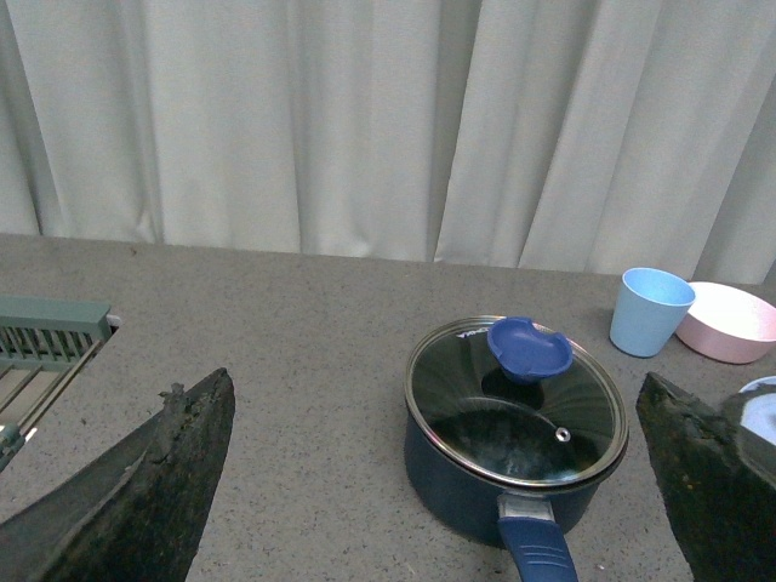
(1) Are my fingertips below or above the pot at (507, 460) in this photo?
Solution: above
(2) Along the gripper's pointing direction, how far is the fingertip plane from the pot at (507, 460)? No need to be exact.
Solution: 0.14 m
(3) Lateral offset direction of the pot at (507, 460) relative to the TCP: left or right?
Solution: right
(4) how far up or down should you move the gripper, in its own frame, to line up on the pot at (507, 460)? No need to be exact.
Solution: down by 0.18 m
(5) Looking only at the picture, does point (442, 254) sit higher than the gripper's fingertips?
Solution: yes
